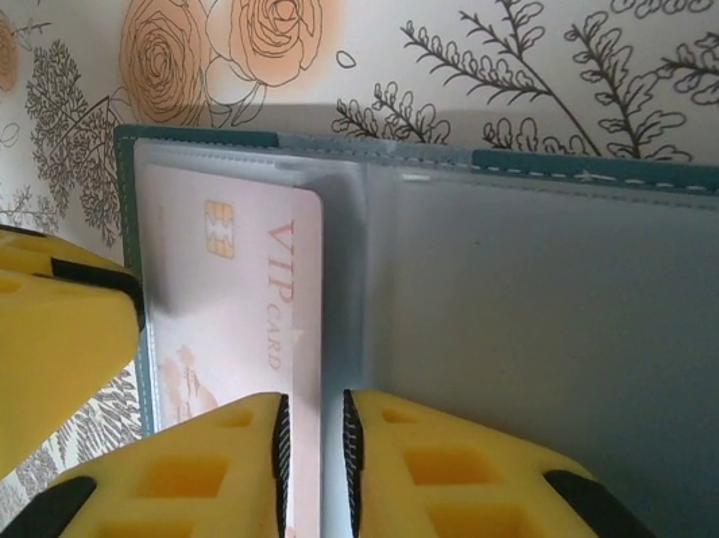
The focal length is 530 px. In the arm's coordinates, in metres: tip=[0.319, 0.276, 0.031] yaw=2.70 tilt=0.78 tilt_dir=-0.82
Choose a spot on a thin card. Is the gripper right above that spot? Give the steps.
Thin card: pixel (232, 262)
Where the gripper would land: (331, 405)
Gap right in the picture ≈ -0.026 m
Gap up in the picture ≈ 0.023 m
Picture right, in the arm's axes = (cos(yaw), sin(yaw)) = (cos(2.70), sin(2.70)) = (-0.904, 0.427)
Picture up, in the arm's axes = (-sin(yaw), cos(yaw)) = (-0.427, -0.904)
Move = gap right · picture right + gap up · picture up = -0.026 · (-0.904, 0.427) + 0.023 · (-0.427, -0.904) = (0.014, -0.032) m
New position = tip + move = (0.319, 0.276) + (0.014, -0.032) = (0.333, 0.244) m
Length of the move = √(0.014² + (-0.032)²) = 0.035 m
Lined up (within 0.02 m)? 0.035 ≥ 0.02, so no
